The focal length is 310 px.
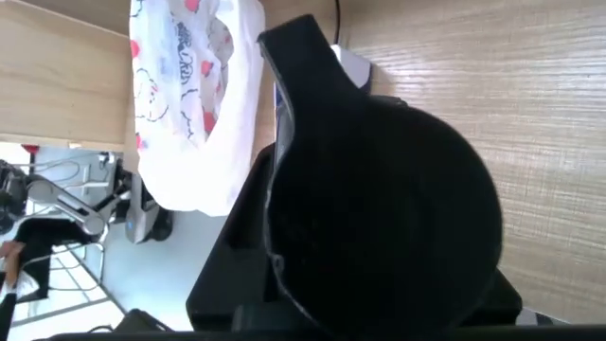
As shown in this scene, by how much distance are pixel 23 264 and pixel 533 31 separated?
11.332ft

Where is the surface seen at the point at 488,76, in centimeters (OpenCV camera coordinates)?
(16.7, -8.4, 27.6)

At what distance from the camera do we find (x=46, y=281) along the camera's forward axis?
105.50 inches

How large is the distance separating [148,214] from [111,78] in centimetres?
129.5

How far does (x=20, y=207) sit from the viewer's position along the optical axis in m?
1.446

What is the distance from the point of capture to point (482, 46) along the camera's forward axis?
281mm

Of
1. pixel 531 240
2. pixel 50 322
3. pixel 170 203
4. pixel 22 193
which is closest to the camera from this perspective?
pixel 531 240

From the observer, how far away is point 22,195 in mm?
1491

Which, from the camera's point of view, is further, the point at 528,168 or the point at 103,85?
the point at 103,85

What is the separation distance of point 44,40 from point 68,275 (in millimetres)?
3126

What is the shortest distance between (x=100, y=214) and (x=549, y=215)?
7.381 feet

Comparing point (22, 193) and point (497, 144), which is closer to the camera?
point (497, 144)

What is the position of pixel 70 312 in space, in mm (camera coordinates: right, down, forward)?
(-1912, 1178, 2531)

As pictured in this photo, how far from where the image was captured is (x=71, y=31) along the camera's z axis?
2.233 ft

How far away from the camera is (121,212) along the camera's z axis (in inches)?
80.02

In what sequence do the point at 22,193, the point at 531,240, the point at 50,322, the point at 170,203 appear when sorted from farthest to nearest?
1. the point at 50,322
2. the point at 22,193
3. the point at 170,203
4. the point at 531,240

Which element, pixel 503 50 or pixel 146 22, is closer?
pixel 503 50

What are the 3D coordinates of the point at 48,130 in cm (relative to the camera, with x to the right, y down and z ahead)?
(-57.6, -8.9, 69.6)

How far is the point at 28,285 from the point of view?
8.401ft

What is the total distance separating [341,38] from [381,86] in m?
0.092

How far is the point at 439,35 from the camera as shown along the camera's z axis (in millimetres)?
308

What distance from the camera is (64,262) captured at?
9.991ft

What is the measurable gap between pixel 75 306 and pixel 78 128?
2.649m
